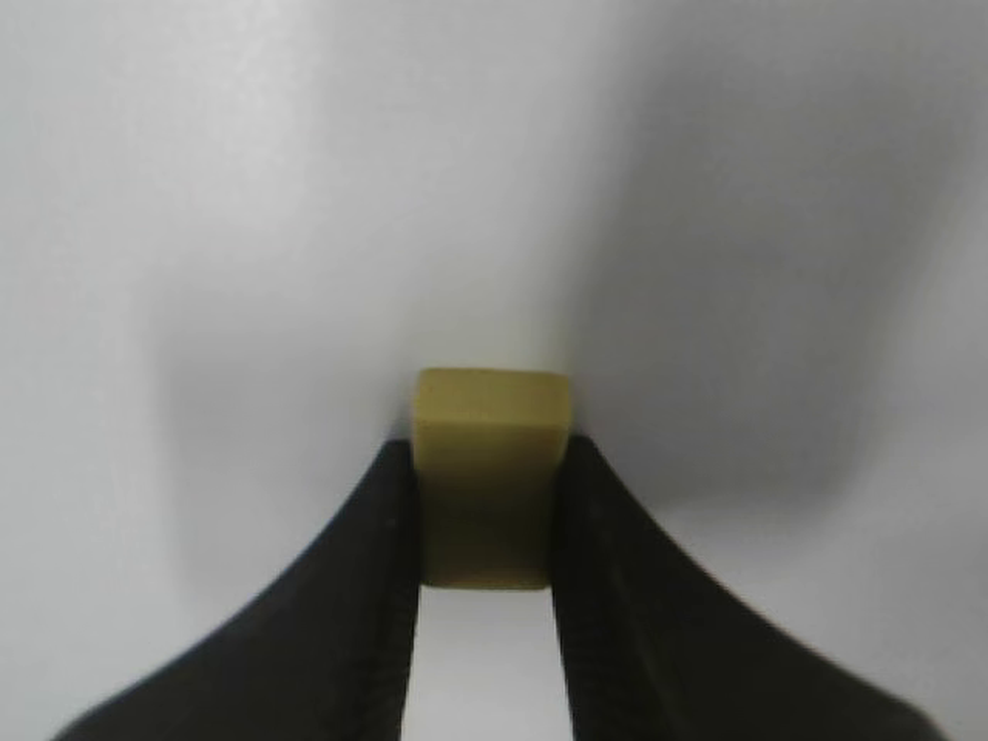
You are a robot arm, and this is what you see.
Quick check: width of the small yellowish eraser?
1.9 cm
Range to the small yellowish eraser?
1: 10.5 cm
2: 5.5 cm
1
